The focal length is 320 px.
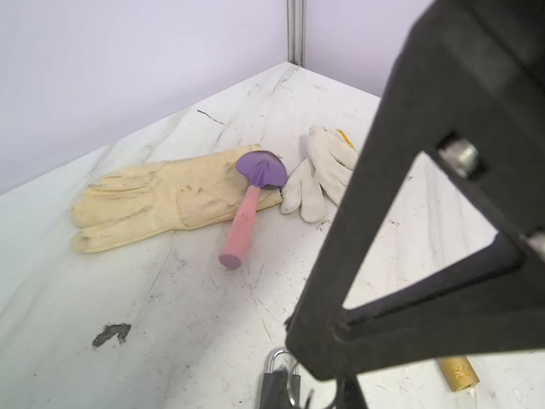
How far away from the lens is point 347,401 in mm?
71

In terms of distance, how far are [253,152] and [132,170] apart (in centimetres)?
16.5

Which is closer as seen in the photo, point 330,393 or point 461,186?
point 461,186

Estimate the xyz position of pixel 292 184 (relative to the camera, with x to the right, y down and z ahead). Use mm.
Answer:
(30, -26, 437)

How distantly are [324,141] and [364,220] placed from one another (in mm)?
432

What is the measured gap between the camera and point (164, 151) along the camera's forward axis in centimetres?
51.7

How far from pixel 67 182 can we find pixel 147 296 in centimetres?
22.9

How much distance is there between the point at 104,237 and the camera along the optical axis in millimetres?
386

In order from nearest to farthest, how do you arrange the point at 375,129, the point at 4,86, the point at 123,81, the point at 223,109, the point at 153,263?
the point at 375,129
the point at 153,263
the point at 4,86
the point at 123,81
the point at 223,109

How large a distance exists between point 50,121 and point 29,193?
9.9 cm

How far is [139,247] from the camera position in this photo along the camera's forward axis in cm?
38.9

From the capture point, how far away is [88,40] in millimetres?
479

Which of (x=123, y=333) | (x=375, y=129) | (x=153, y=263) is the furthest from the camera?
(x=153, y=263)

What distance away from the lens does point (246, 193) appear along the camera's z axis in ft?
1.322

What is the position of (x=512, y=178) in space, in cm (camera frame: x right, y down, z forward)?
(4.0, -0.4, 4.8)

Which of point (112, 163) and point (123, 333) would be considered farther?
point (112, 163)

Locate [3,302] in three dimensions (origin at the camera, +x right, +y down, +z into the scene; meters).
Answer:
(-0.259, 0.090, 0.350)

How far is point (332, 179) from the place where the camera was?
0.441m

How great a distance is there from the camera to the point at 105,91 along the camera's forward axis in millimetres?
523

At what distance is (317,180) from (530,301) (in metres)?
0.391

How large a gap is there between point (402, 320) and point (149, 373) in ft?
0.911

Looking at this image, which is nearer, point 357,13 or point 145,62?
point 145,62

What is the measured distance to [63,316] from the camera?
33.5cm
